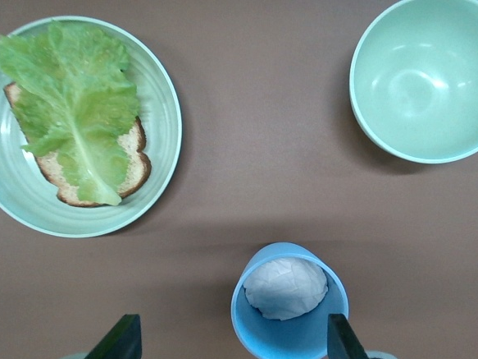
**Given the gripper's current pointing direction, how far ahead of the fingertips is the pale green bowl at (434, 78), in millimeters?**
Around 140 mm forward.

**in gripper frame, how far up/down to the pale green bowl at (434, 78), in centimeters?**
Move 16.3 cm up.

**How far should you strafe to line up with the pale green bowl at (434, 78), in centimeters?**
From here, 17.5 cm to the right.

